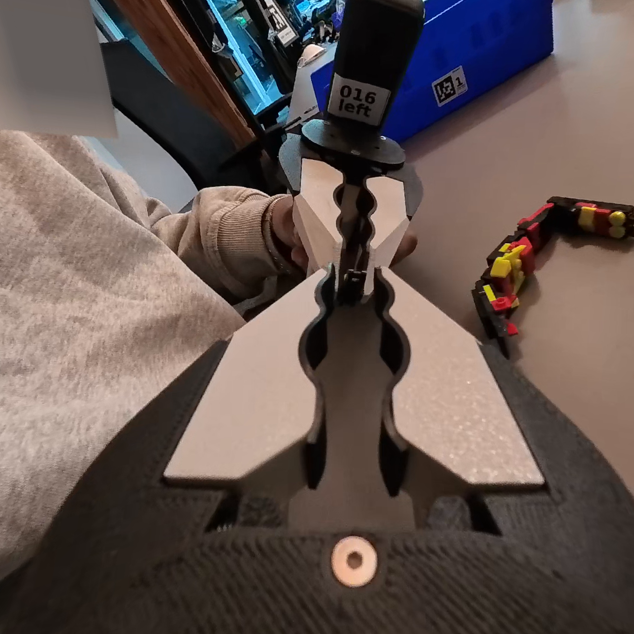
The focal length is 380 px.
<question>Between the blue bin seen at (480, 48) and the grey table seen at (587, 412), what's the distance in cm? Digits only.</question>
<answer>44.1</answer>
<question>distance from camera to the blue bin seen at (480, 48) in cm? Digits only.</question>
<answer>40.2</answer>
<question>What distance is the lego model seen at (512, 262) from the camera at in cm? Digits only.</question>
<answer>19.4</answer>
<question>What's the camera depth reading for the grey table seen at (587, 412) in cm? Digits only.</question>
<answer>14.6</answer>
